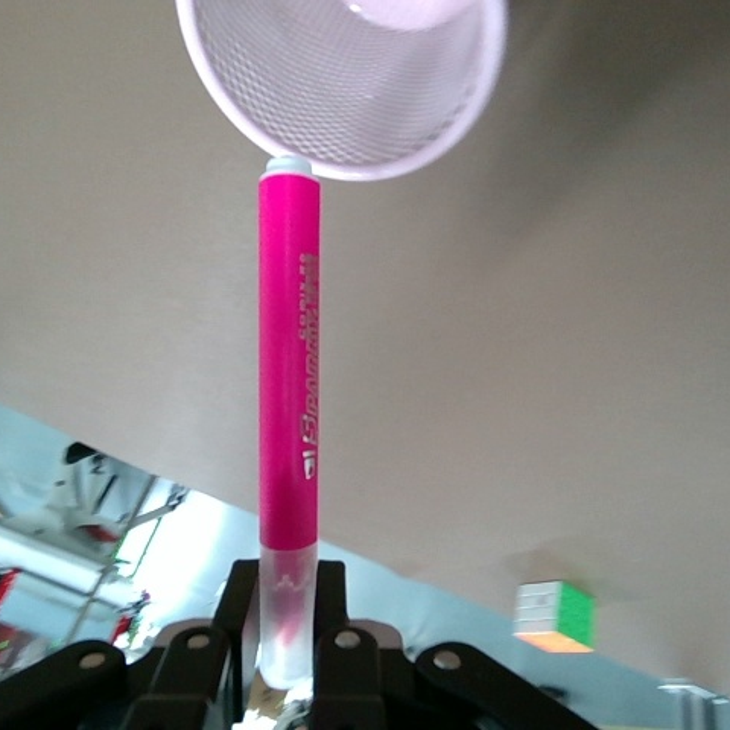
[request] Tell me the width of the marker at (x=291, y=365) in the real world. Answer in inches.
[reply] Roughly 0.6 inches.
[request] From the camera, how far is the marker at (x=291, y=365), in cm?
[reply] It's roughly 13.8 centimeters from the lens.
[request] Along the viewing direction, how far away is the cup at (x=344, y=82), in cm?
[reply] Roughly 20.5 centimeters from the viewpoint.
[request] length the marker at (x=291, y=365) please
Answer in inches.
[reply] 4.9 inches, roughly.
